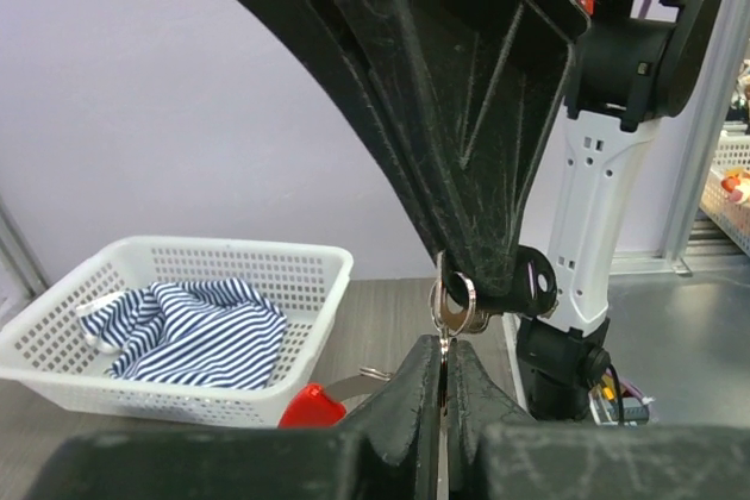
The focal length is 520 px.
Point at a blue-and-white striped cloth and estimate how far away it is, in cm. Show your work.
Position in the image: (195, 332)
Endpoints: (85, 333), (283, 333)
Size in pixels = 283 − 85 = 198 px
Actual size ≈ 23.9 cm
Distance from the camera = focal length × actual size / size in pixels = 520 × 23.9 / 198 = 62.8 cm
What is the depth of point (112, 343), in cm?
65.1
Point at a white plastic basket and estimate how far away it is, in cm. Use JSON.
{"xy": [38, 354], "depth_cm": 57.6}
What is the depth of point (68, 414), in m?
0.594
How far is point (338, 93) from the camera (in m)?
0.135
